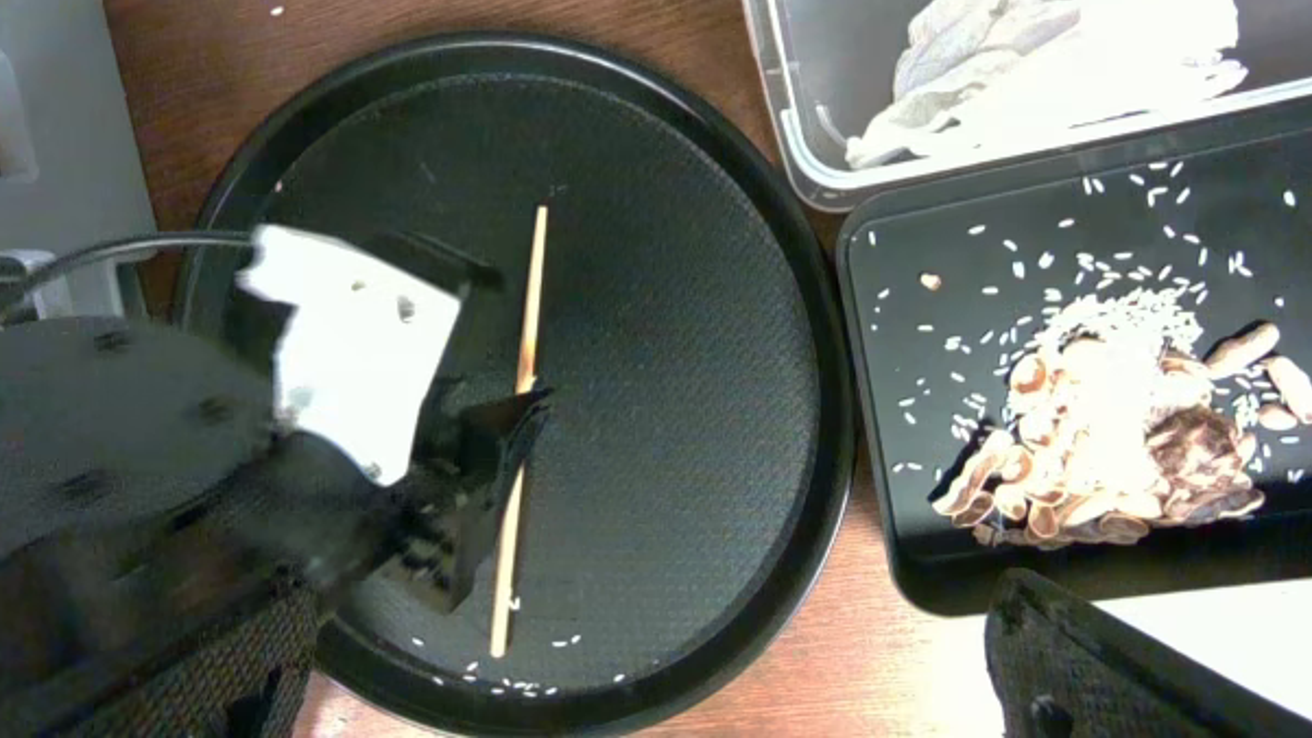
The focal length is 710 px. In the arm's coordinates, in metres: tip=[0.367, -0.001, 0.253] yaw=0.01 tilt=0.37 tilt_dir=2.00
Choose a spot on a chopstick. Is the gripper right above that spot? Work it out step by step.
Chopstick: at (538, 236)
Going straight down, the gripper lands at: (731, 365)
Gap right in the picture ≈ -0.097 m
Gap up in the picture ≈ 0.062 m
Picture right, in the arm's axes = (cos(yaw), sin(yaw)) = (cos(0.01), sin(0.01)) = (1.000, 0.010)
Picture up, in the arm's axes = (-sin(yaw), cos(yaw)) = (-0.010, 1.000)
Move = gap right · picture right + gap up · picture up = -0.097 · (1.000, 0.010) + 0.062 · (-0.010, 1.000) = (-0.098, 0.061) m
Goal = tip + move = (0.367, -0.001) + (-0.098, 0.061) = (0.269, 0.060) m
Length of the move = √((-0.098)² + 0.061²) = 0.115 m
Lined up (within 0.02 m)? 0.115 ≥ 0.02, so no
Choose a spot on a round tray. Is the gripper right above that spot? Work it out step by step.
Round tray: at (470, 127)
Going straight down, the gripper lands at: (731, 365)
Gap right in the picture ≈ -0.133 m
Gap up in the picture ≈ 0.117 m
Picture right, in the arm's axes = (cos(yaw), sin(yaw)) = (cos(0.01), sin(0.01)) = (1.000, 0.010)
Picture up, in the arm's axes = (-sin(yaw), cos(yaw)) = (-0.010, 1.000)
Move = gap right · picture right + gap up · picture up = -0.133 · (1.000, 0.010) + 0.117 · (-0.010, 1.000) = (-0.134, 0.116) m
Goal = tip + move = (0.367, -0.001) + (-0.134, 0.116) = (0.233, 0.115) m
Length of the move = √((-0.134)² + 0.116²) = 0.177 m
Lined up (within 0.02 m)? 0.177 ≥ 0.02, so no
